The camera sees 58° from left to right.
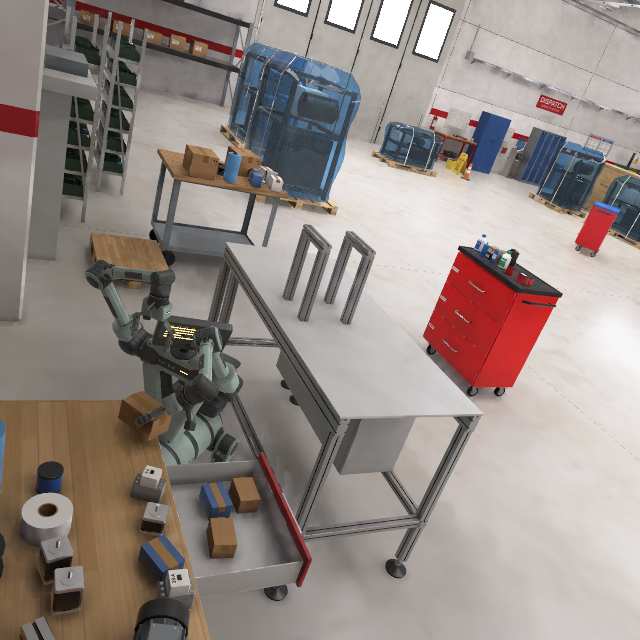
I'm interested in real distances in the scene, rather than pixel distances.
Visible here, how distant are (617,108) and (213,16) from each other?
15082 mm

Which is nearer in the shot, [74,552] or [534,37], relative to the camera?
[74,552]

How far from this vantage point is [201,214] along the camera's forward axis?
717.7cm

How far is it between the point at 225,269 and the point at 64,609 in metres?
2.563

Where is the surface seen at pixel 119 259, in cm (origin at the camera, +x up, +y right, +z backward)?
(52.3, -173.3, -503.5)

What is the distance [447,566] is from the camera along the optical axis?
318.7 centimetres

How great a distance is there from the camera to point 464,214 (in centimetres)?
1211.5

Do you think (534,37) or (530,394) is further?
(534,37)

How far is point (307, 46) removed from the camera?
15435 mm

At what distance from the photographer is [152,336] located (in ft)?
7.403

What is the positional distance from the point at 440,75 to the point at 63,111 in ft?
49.839

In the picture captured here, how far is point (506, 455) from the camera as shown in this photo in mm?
4362

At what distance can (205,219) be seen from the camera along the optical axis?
23.153 ft

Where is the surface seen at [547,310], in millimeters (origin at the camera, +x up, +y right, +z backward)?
(77, 1855, -4750)

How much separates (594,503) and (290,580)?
314.5 centimetres

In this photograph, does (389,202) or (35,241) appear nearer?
(35,241)

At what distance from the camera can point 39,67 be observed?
3.315 m

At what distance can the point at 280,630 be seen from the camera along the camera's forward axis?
8.387 ft

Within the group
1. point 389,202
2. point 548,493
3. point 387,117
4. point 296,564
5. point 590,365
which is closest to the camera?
point 296,564

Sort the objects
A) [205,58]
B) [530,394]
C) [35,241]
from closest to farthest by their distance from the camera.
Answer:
[35,241], [530,394], [205,58]

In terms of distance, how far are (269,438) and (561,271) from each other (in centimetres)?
804.2

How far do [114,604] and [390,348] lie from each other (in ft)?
6.239

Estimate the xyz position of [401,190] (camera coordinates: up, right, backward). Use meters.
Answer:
(2.757, 1.735, -12.402)
